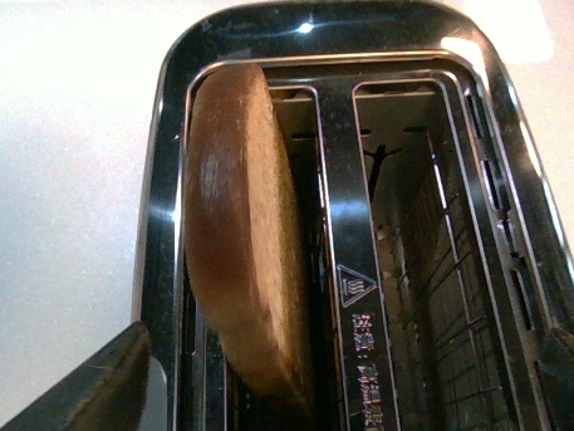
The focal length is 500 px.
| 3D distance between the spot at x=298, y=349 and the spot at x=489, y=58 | 15 cm |
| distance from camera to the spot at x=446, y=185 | 21 cm |
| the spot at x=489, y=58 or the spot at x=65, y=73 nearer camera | The spot at x=489, y=58 |
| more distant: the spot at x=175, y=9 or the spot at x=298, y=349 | The spot at x=175, y=9 |
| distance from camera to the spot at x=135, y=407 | 9 cm |
